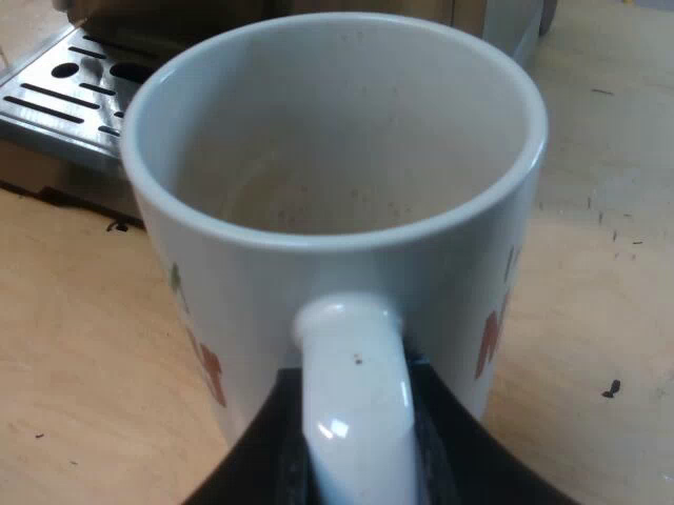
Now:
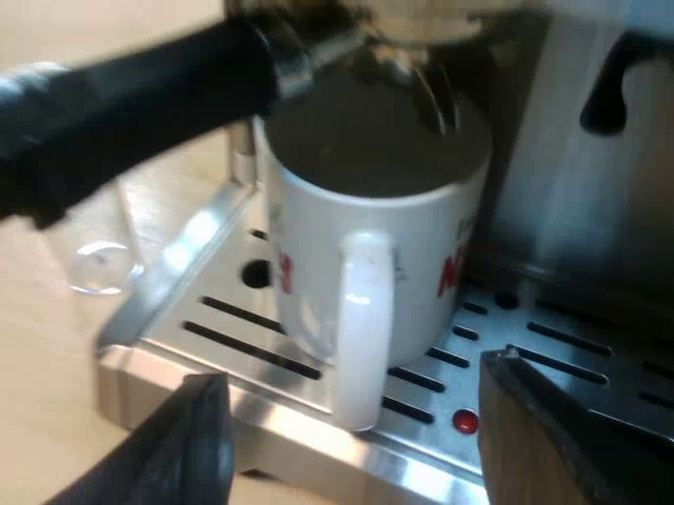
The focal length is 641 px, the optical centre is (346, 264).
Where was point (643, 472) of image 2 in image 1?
on the gripper
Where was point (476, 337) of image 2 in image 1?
hidden
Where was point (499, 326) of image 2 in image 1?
hidden
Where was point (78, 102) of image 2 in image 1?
out of view
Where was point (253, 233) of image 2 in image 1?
[71, 50]
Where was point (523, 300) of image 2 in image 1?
hidden
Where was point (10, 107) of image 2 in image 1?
out of view
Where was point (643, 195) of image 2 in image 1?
out of view
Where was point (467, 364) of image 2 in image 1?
hidden
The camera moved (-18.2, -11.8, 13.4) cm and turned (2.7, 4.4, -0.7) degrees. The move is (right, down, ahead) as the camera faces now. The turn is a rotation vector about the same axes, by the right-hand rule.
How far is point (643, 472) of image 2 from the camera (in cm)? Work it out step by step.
In image 1: it moves with the camera, so can't triangulate
Depth by eye ≈ 7.4 cm
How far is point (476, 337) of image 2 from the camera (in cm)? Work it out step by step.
In image 1: hidden, so can't triangulate
Depth by eye ≈ 28.4 cm
